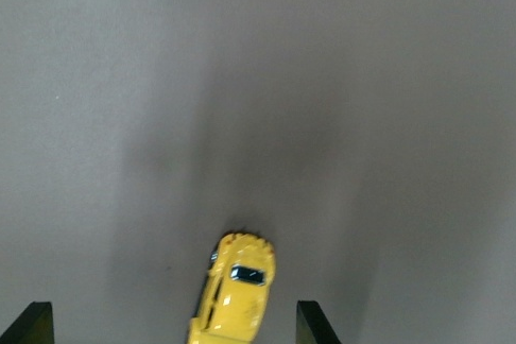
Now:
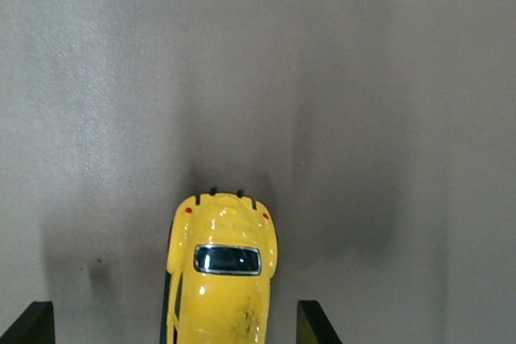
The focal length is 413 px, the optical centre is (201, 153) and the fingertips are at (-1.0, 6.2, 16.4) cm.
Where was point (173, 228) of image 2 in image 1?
[218, 251]
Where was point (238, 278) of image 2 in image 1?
[252, 285]
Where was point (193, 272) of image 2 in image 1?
[229, 279]
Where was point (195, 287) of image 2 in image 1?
[229, 287]
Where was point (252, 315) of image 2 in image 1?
[256, 306]
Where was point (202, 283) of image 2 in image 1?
[233, 286]
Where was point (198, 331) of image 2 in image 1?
[226, 311]
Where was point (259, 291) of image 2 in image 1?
[262, 294]
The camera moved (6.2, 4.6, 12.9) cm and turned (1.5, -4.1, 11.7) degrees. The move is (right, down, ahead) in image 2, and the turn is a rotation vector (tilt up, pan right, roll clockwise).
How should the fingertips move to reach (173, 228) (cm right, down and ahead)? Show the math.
In image 1: (218, 251)
Lens distortion: small
Corrected for the turn = (218, 251) rotated by (-1.5, 4.1, -11.7) degrees = (269, 255)
Disparity in x = 269 − 173 = 96 px
Pixels from centre = 269 − 201 = 68 px
Depth = (focal length × move right − pixels from centre × move ahead) ÷ disparity = (413 × 6.2 − 68 × 12.9) ÷ 96 = (2560.6 − 877.2) ÷ 96 = 1683.4 ÷ 96 = 17.5 cm
Right of the camera = (x − centre x) × depth ÷ focal length = (173 − 201) × 17.5 ÷ 413 = -1.2 cm
Down from the camera = (y − centre y) × depth ÷ focal length = (228 − 153) × 17.5 ÷ 413 = 3.2 cm
From the fingertips = (right, down, depth) − fingertips = (-1.2, 3.2, 17.5) − (-1.0, 6.2, 16.4) = (-0.2, -3.0, 1.1) cm
Would closing now pinch that exact spot? no
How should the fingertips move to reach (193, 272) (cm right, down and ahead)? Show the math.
In image 1: (229, 279)
Lens distortion: small
Corrected for the turn = (229, 279) rotated by (-1.5, 4.1, -11.7) degrees = (286, 281)
Disparity in x = 286 − 193 = 93 px
Pixels from centre = 286 − 201 = 85 px
Depth = (focal length × move right − pixels from centre × move ahead) ÷ disparity = (413 × 6.2 − 85 × 12.9) ÷ 93 = (2560.6 − 1096.5) ÷ 93 = 1464.1 ÷ 93 = 15.7 cm
Right of the camera = (x − centre x) × depth ÷ focal length = (193 − 201) × 15.7 ÷ 413 = -0.3 cm
Down from the camera = (y − centre y) × depth ÷ focal length = (272 − 153) × 15.7 ÷ 413 = 4.5 cm
From the fingertips = (right, down, depth) − fingertips = (-0.3, 4.5, 15.7) − (-1.0, 6.2, 16.4) = (0.7, -1.7, -0.7) cm
Would closing now pinch that exact spot? maybe
